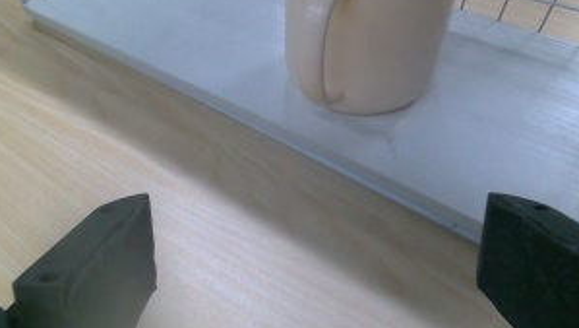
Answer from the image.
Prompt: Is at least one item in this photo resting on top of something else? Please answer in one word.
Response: Yes

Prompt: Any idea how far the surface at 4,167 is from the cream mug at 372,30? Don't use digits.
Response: twenty-one centimetres

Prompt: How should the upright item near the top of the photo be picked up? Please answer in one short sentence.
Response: Grasp the mug firmly by its handle or around its body and keep it upright.

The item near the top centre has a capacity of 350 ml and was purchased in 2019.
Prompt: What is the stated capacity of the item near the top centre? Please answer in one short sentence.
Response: Its stated capacity is 350 ml.

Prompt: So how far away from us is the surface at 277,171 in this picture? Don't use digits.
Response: twenty-three centimetres

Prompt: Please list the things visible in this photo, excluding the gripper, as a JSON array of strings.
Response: ["cream mug", "pale grey-white board", "light wood-grain surface", "wire grid"]

